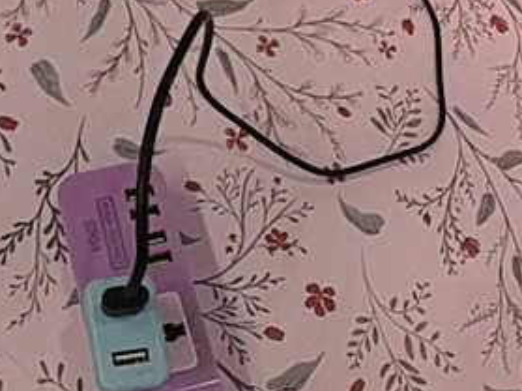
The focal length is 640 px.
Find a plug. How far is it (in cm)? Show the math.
Position in the image: (128, 345)
Edge pixels: (91, 341), (163, 327)
Apparent span = √((163 − 91)² + (341 − 327)²) = 73 px
Physical span ≈ 2.5 cm
Depth = focal length × physical span / apparent span = 640 × 2.5 / 73 = 21.9 cm
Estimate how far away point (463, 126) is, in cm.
36.4
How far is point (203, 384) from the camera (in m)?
0.244
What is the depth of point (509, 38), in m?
0.405
